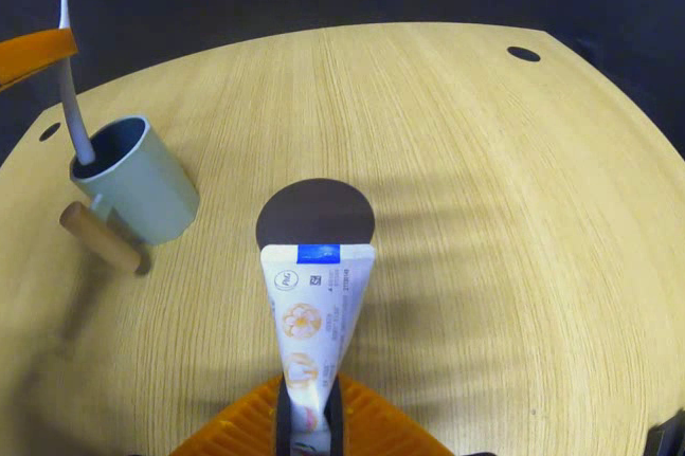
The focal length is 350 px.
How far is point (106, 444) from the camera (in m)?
0.185
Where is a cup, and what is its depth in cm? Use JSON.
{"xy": [134, 183], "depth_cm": 20.4}
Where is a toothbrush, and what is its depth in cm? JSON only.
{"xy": [77, 128], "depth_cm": 17.1}
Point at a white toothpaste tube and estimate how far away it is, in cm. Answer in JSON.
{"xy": [313, 271], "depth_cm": 11.3}
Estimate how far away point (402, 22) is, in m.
0.401
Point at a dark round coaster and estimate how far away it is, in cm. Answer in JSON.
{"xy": [318, 213], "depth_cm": 24.3}
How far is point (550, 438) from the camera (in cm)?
13.8
